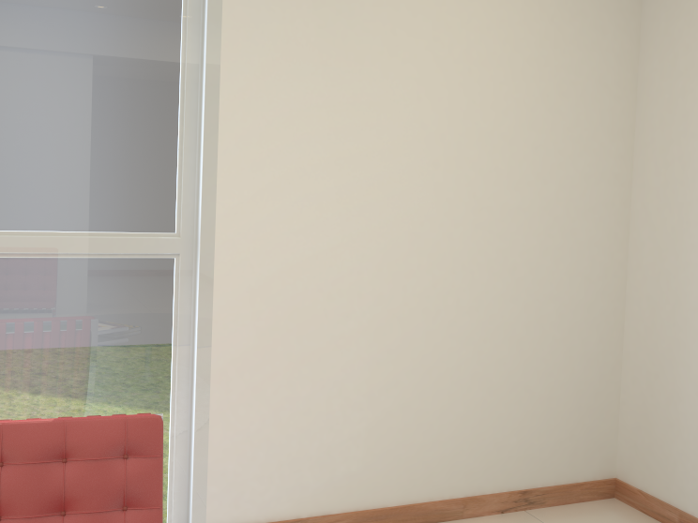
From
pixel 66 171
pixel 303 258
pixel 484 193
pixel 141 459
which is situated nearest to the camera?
pixel 141 459

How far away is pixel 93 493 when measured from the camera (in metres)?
2.29

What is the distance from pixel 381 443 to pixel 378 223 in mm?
955

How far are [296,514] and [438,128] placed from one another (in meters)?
1.74

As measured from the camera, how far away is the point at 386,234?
354cm

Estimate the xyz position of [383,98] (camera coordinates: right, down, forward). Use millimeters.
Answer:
(144, -685, 3467)

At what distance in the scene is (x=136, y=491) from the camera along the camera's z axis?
2.34 metres

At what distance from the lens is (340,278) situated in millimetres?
3474

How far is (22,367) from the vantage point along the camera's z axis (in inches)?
121

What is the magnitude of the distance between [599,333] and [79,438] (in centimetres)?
261

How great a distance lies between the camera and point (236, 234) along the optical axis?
3.28 m

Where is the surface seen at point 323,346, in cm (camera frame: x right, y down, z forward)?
(-11, 35, 347)

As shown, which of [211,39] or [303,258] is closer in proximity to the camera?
[211,39]

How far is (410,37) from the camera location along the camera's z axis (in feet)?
11.4

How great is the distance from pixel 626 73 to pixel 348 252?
1.66 m

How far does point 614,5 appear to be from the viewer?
388 cm

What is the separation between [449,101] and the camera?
11.8 ft

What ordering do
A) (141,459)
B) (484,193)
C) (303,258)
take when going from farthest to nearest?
(484,193), (303,258), (141,459)

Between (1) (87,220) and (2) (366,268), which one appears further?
(2) (366,268)

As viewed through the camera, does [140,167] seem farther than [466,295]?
No

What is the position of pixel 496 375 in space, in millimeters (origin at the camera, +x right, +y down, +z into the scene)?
(676, 520, 3824)

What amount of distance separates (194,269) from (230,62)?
82 centimetres

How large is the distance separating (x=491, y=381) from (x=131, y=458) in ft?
6.32
